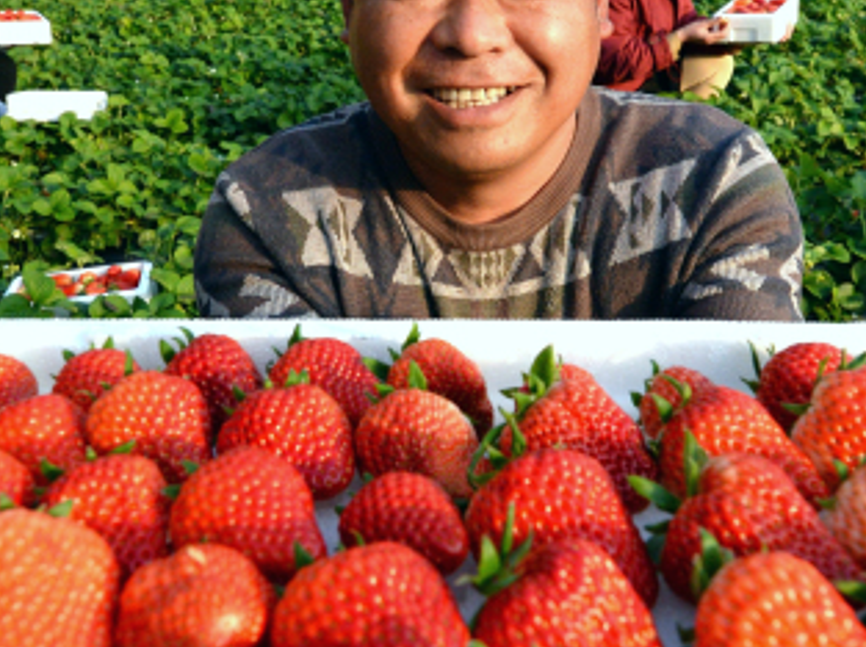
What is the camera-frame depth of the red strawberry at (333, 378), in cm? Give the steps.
Edge pixels: (285, 351), (378, 397)
Physical size parallel to the image plane ≈ 4.3 cm
Apparent size = √((378 − 285)² + (397 − 351)²) = 104 px
Focal length ≈ 950 px
Depth = focal length × physical size / apparent size = 950 × 4.3 / 104 = 39.3 cm
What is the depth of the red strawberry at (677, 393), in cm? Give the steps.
Edge pixels: (641, 429), (702, 373)
Physical size parallel to the image plane ≈ 3.3 cm
Apparent size = √((702 − 641)² + (429 − 373)²) = 83 px
Depth = focal length × physical size / apparent size = 950 × 3.3 / 83 = 37.8 cm
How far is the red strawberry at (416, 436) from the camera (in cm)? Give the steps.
Edge pixels: (359, 421), (473, 452)
Physical size parallel to the image plane ≈ 4.4 cm
Apparent size = √((473 − 359)² + (452 − 421)²) = 118 px
Depth = focal length × physical size / apparent size = 950 × 4.4 / 118 = 35.4 cm
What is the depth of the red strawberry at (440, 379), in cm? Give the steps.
Edge pixels: (392, 353), (492, 406)
Physical size parallel to the image plane ≈ 4.7 cm
Apparent size = √((492 − 392)² + (406 − 353)²) = 113 px
Depth = focal length × physical size / apparent size = 950 × 4.7 / 113 = 39.5 cm
